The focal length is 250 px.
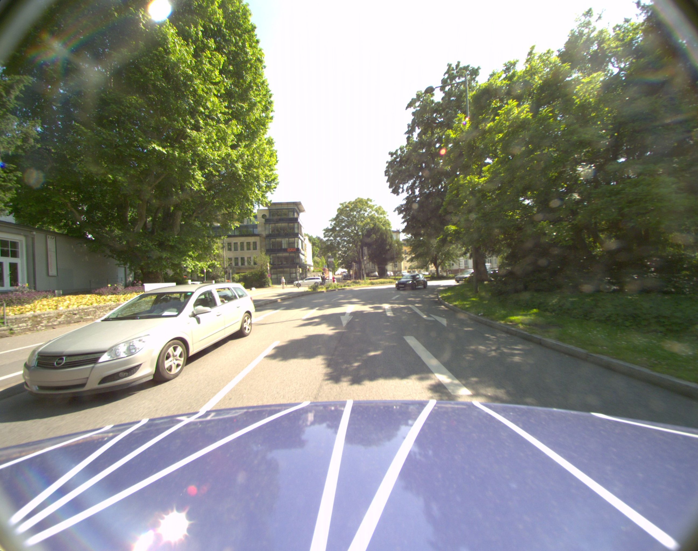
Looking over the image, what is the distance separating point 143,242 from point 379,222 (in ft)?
151

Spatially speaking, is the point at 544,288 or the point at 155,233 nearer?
the point at 544,288

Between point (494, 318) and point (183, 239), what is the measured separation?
86.5 feet

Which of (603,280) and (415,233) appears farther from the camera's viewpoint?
(415,233)

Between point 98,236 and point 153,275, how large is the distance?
5.10m

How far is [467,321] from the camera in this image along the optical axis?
27.1 feet

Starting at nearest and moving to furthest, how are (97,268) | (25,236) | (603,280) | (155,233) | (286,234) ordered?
(603,280) → (25,236) → (97,268) → (155,233) → (286,234)

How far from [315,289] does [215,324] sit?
1724cm

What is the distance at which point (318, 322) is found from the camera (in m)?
8.72

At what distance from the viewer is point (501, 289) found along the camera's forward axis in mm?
10160

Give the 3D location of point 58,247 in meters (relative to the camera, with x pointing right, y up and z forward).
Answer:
(-23.20, 2.41, 19.48)

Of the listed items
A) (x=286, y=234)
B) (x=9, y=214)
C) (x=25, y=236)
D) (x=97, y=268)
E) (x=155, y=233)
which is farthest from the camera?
(x=286, y=234)

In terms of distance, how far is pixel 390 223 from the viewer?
59.6 m

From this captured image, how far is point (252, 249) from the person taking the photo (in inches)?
2124

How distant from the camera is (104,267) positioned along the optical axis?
24035 mm

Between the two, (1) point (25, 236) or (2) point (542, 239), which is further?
(1) point (25, 236)

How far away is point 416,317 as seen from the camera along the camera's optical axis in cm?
929

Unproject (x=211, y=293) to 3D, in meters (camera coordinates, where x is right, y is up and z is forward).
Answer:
(-3.10, -0.35, 5.46)

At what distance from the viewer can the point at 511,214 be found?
7810mm

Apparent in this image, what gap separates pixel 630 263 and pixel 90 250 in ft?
123

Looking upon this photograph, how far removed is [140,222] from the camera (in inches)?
879

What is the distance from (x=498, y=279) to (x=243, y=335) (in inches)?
398

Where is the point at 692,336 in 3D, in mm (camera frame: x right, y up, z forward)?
(5795, -980, 4150)
